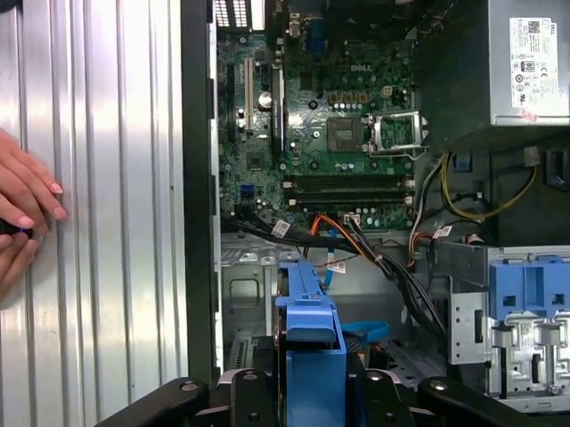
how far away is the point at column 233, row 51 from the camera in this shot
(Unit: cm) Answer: 42.8 centimeters.
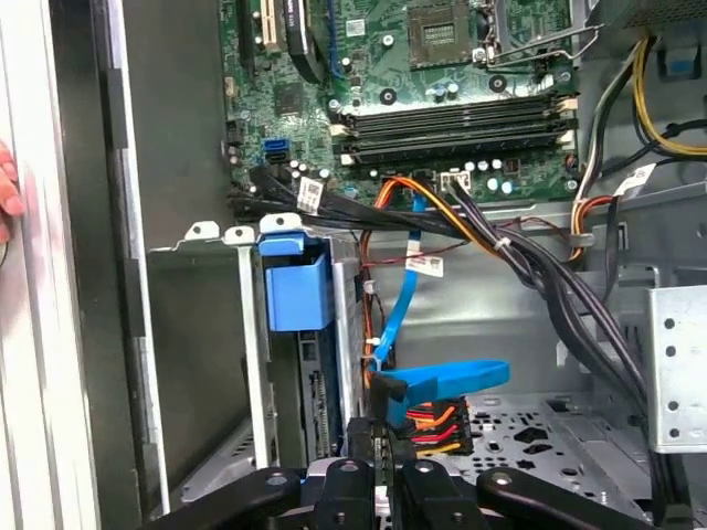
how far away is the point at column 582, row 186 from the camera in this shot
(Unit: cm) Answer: 28.4 centimeters.
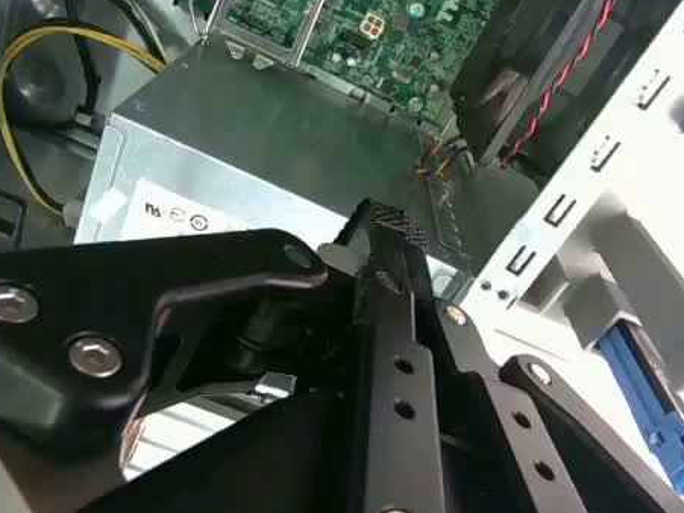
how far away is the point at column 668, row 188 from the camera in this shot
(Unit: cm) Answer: 37.0 centimeters.
